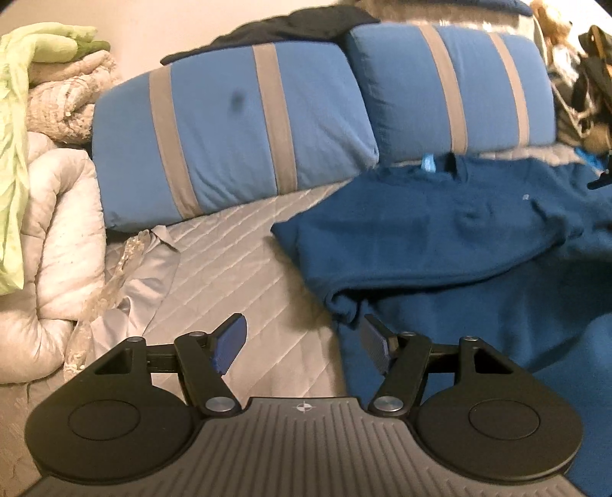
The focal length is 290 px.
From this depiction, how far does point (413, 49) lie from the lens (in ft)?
1.481

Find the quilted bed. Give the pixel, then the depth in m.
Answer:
(237, 267), 0.404 m

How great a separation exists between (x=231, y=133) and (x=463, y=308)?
45.8cm

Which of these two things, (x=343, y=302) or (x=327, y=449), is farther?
(x=343, y=302)

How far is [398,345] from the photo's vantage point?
3.85 inches

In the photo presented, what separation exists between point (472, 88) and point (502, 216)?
1.122 ft

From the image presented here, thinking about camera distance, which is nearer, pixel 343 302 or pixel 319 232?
pixel 343 302

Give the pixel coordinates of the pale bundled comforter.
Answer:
(57, 248)

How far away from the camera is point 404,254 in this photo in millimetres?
309

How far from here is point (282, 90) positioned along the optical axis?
0.467m

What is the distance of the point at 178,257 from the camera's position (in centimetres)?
45.8

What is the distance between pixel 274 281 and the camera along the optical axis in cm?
36.1

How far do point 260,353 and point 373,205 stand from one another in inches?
10.69

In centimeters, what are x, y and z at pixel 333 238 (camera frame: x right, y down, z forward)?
(3.9, -2.2, 36.3)

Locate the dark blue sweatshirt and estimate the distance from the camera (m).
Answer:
(440, 229), 0.343 m

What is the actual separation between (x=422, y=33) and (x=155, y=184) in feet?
2.134

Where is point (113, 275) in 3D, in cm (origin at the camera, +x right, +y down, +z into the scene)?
(-33.5, 3.5, 41.9)

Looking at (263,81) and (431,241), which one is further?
(263,81)

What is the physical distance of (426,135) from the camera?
517 mm

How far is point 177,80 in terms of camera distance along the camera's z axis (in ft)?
1.405
